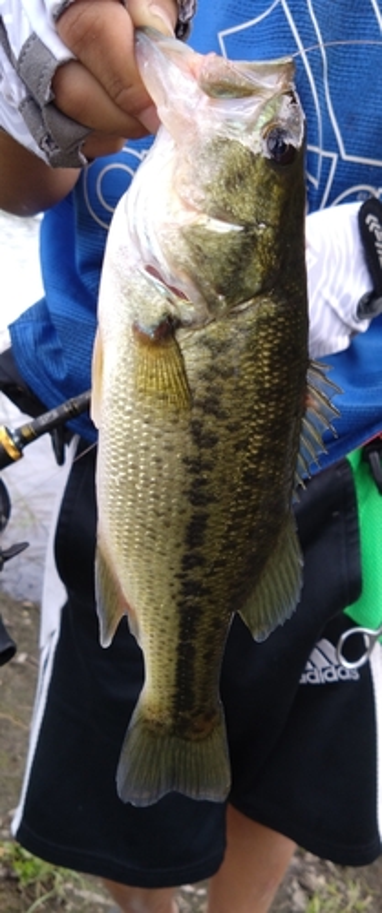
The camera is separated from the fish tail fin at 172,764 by 69.5 centimeters.
